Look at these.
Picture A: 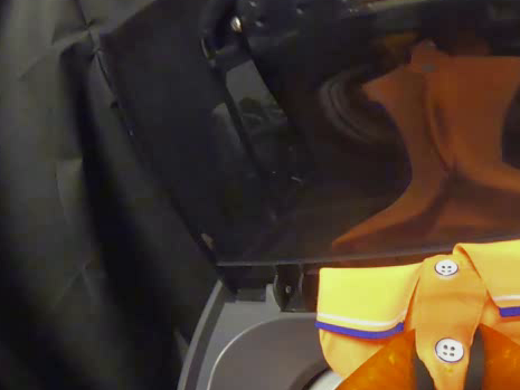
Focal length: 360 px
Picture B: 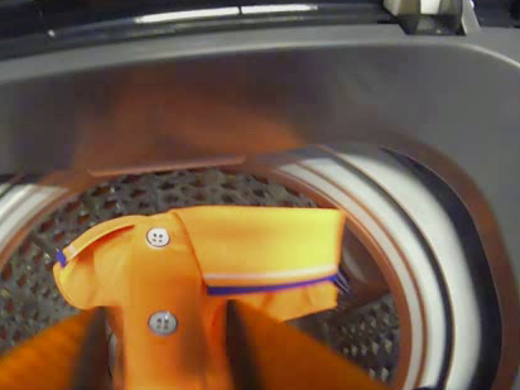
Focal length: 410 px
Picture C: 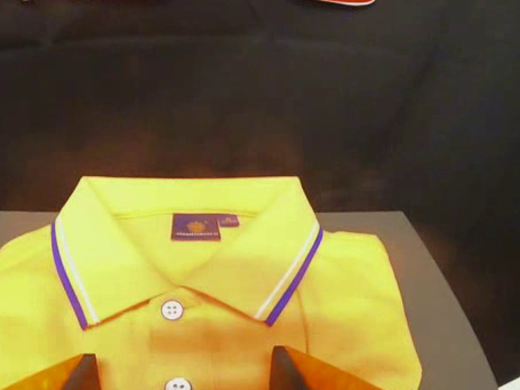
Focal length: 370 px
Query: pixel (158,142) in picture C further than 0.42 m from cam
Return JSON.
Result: {"value": true}
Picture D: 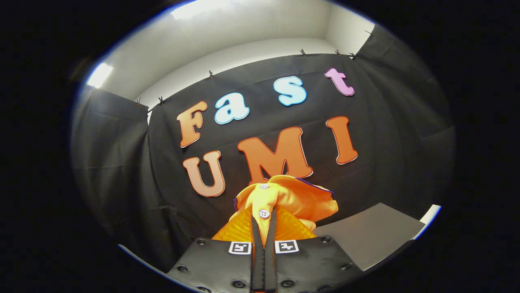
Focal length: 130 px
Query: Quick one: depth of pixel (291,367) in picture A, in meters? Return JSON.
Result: {"value_m": 0.240}
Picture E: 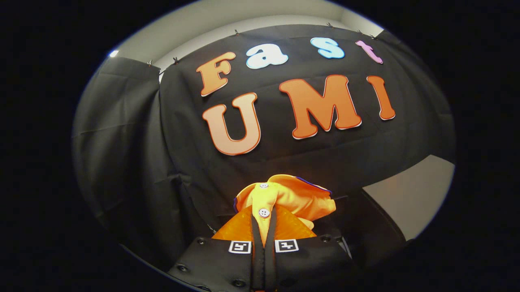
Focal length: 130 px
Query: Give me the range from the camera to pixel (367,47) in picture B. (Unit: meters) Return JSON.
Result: {"value_m": 0.135}
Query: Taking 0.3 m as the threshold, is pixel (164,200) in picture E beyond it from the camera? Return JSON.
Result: {"value": true}
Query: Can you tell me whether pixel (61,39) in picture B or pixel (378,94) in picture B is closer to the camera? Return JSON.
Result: {"value": "pixel (61,39) in picture B"}
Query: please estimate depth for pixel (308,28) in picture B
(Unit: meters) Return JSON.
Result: {"value_m": 0.136}
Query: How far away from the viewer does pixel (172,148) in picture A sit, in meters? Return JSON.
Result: {"value_m": 0.221}
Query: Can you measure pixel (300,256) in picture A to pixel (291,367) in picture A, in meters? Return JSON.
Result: {"value_m": 0.100}
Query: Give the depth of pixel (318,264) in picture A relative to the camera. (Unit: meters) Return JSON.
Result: {"value_m": 0.220}
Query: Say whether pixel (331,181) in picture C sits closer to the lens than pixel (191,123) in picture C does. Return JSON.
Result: {"value": false}
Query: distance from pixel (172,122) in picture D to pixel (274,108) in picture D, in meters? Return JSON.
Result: {"value_m": 0.884}
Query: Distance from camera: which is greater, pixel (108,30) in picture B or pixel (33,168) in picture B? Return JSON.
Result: {"value": "pixel (33,168) in picture B"}
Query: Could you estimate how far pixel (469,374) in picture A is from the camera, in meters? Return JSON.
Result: {"value_m": 0.089}
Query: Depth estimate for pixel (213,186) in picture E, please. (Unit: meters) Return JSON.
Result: {"value_m": 0.783}
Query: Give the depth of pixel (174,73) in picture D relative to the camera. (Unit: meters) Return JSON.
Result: {"value_m": 1.486}
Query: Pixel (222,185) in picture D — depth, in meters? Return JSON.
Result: {"value_m": 0.796}
